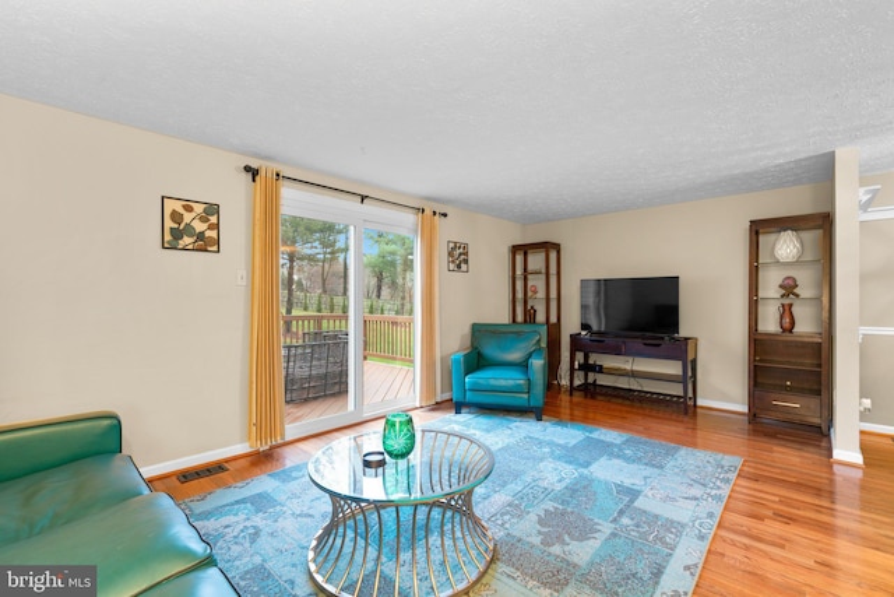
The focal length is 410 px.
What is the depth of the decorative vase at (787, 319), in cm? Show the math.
Edges: (787, 301), (787, 333)
Actual size ~ 29.9 cm
Apparent size = 333 - 301 = 32 px
Depth = focal length * actual size / apparent size = 410 * 29.9 / 32 = 383.1 cm
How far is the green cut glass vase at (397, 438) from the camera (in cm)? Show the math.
Edges: (399, 411), (399, 459)
Actual size ~ 23.8 cm
Apparent size = 459 - 411 = 48 px
Depth = focal length * actual size / apparent size = 410 * 23.8 / 48 = 203.3 cm
